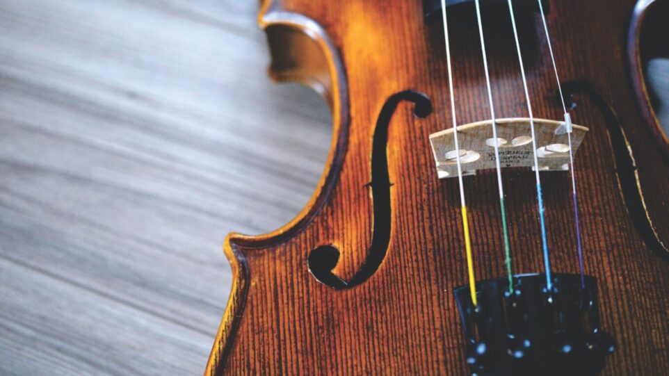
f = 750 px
pixel 571,208 camera depth: 213 mm.
camera-to-f-hole at 380,201 distance: 220 mm.
the f-hole at 380,201 / the violin bridge at 506,144 distance: 40 mm.
pixel 368,26 depth: 251 mm.
camera-to-violin bridge at 506,144 distance: 210 mm.
